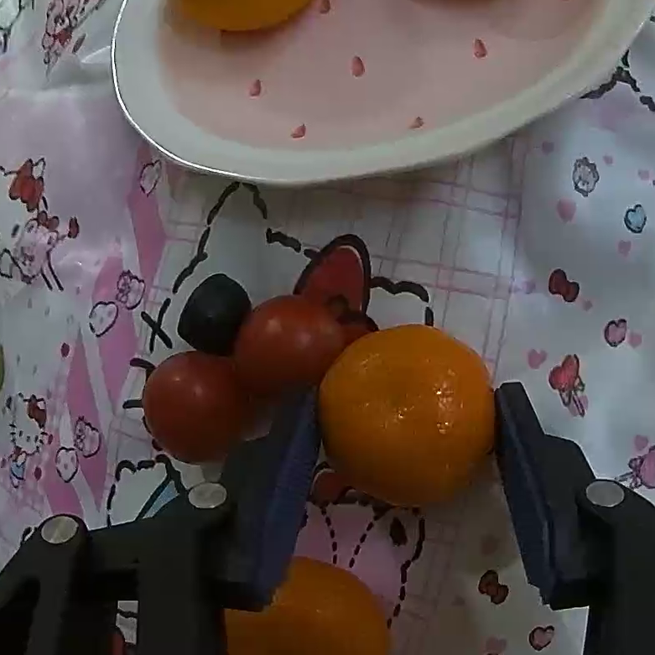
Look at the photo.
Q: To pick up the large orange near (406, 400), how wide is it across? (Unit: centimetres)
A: 3.8 cm
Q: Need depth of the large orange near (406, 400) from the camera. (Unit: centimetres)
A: 10.6 cm
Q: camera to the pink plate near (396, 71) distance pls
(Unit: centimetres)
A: 15.8 cm
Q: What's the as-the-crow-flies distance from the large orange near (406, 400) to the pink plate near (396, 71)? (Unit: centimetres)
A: 10.5 cm
